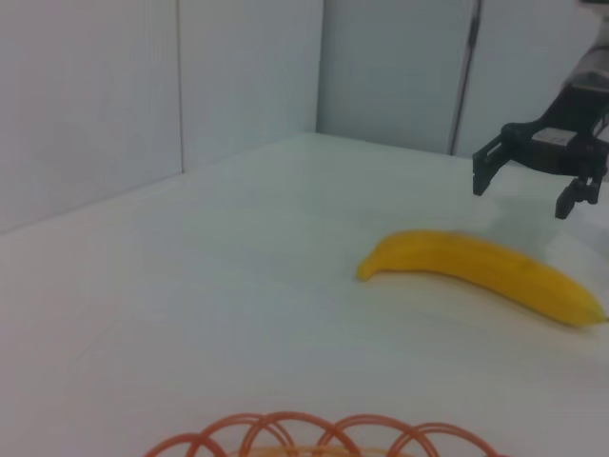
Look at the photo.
true distance the point at (324,208) to the banana at (477,270) (inches): 9
true distance the point at (447,15) to the point at (188,135) (inches): 19
true distance the point at (110,302) to the point at (466,382) (inches): 11
true distance the point at (518,39) to the point at (245,119) (inches): 17
the point at (324,208) observed depth (inches): 27
greater camera distance (the banana at (477,270), the point at (518,39)): point at (518,39)
the point at (466,382) camera distance (inches): 15
